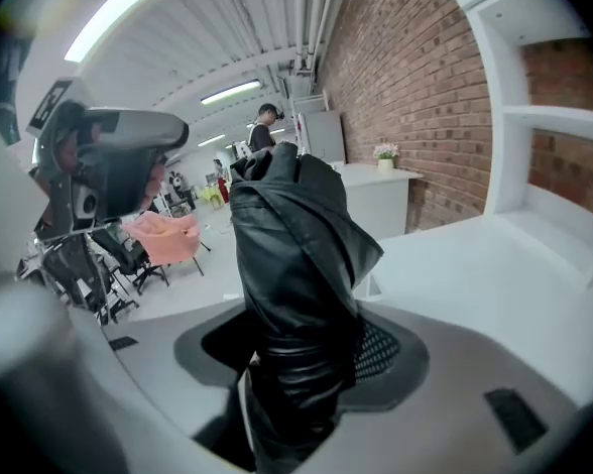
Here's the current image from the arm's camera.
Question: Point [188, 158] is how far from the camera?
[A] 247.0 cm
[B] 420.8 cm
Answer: B

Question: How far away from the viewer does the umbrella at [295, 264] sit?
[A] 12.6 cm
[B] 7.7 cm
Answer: B

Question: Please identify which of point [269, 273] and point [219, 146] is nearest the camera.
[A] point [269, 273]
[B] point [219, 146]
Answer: A

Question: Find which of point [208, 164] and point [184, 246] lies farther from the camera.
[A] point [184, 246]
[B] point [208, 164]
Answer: B

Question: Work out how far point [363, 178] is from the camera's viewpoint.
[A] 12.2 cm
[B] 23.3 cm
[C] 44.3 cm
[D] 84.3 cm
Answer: D

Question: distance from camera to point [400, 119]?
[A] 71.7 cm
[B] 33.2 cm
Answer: A

